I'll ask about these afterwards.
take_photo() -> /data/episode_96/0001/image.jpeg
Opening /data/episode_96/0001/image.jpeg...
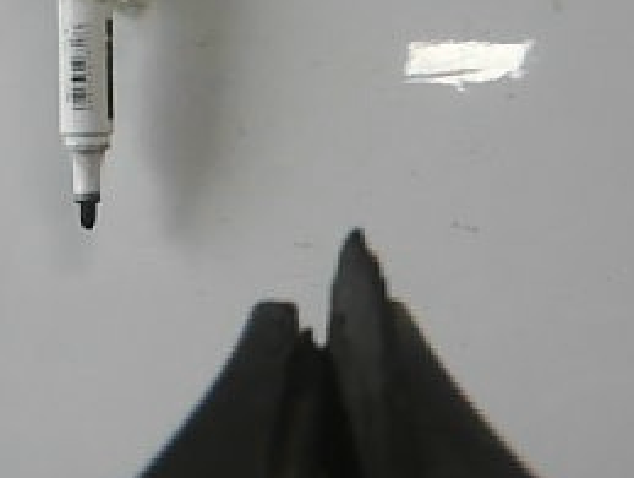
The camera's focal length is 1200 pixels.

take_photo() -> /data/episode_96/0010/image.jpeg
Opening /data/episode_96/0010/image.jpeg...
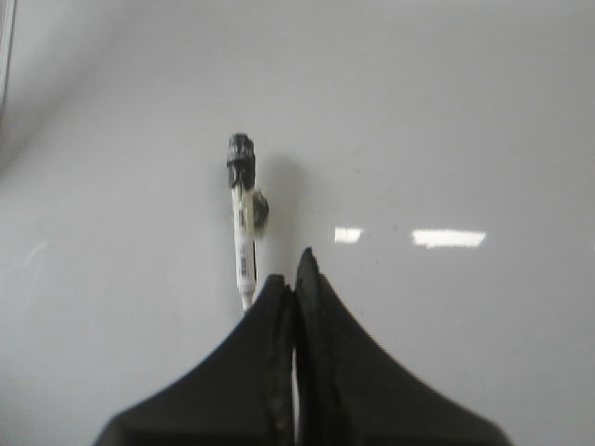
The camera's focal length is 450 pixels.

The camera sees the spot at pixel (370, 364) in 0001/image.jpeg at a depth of 0.10 meters.
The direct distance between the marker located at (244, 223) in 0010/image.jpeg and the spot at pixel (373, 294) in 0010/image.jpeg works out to 0.11 meters.
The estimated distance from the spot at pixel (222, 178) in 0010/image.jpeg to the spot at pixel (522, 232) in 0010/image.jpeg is 0.24 meters.
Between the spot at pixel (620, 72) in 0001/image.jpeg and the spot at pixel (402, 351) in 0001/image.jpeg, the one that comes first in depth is the spot at pixel (402, 351) in 0001/image.jpeg.
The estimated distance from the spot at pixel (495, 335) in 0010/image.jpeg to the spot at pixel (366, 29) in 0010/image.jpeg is 0.26 meters.
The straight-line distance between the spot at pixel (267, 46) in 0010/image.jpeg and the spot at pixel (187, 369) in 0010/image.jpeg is 0.26 meters.
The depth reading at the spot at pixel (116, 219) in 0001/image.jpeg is 0.34 meters.
